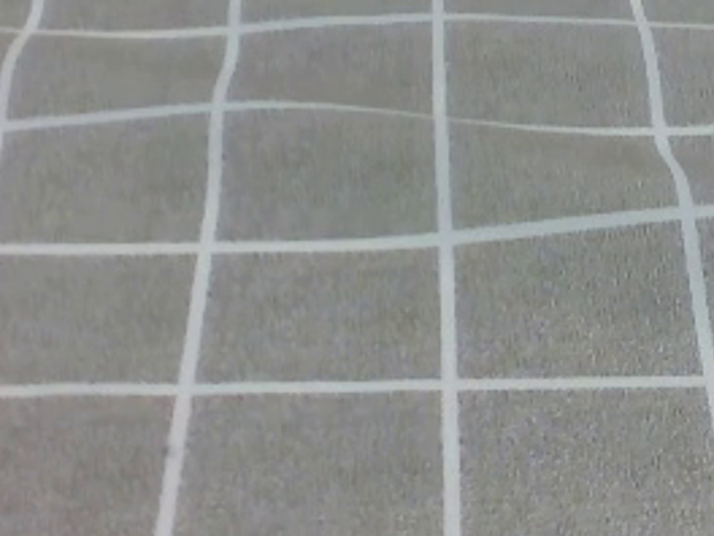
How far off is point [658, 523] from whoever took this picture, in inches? Approximately 10.6 in.
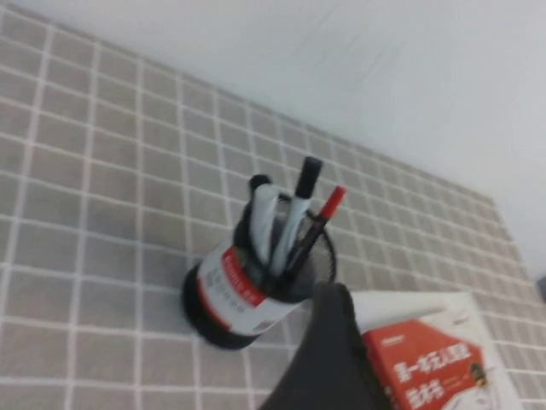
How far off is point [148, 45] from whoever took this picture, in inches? Approximately 23.1 in.
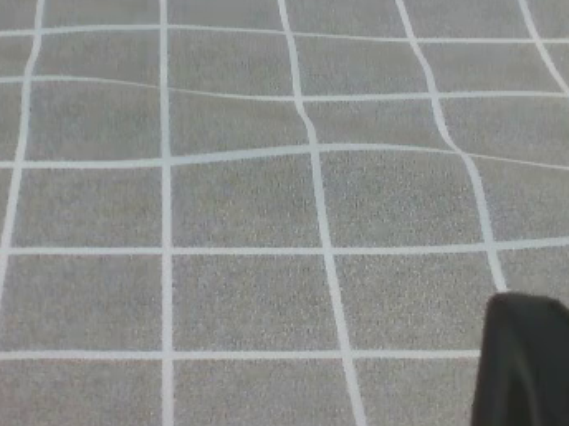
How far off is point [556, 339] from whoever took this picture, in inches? Approximately 4.1 in.
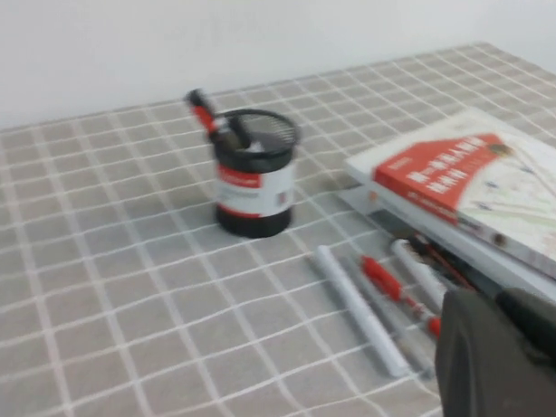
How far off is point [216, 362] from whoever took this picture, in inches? Approximately 16.0 in.
